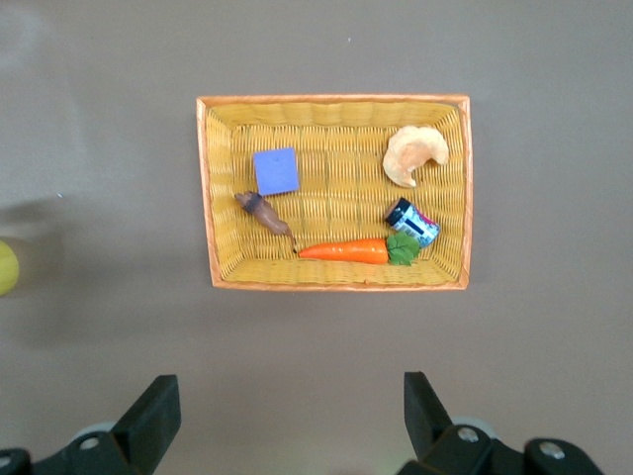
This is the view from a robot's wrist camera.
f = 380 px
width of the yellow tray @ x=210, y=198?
0.397m
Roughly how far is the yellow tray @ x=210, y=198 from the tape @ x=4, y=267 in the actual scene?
0.383m
